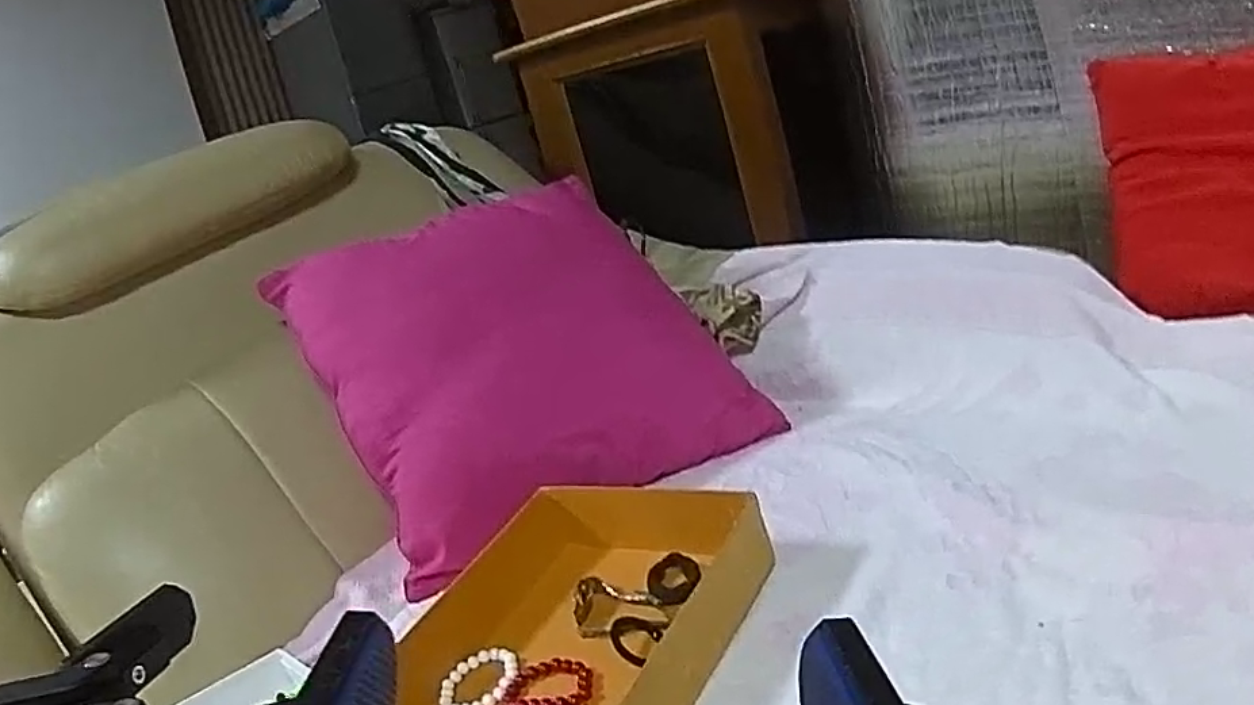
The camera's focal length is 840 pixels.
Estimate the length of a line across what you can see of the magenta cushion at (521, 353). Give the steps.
Real span ~ 34.7 cm
Endpoints: (345, 436), (666, 286)
Span in the image = sqrt((666 - 345)**2 + (436 - 286)**2) = 354 px
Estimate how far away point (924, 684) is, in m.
0.429
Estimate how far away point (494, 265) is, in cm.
77.7
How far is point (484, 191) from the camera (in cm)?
113.8
